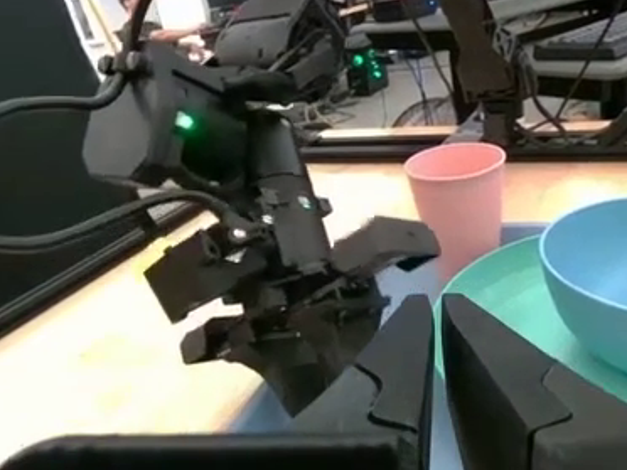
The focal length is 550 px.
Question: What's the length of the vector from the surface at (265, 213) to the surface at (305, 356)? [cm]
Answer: 8.7 centimetres

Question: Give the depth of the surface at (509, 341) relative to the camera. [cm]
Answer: 8.0 centimetres

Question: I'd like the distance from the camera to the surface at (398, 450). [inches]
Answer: 1.4 inches

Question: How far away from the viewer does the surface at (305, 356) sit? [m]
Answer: 0.323 metres

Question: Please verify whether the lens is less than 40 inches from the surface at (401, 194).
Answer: yes

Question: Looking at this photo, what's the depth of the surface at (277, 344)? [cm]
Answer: 32.0 centimetres

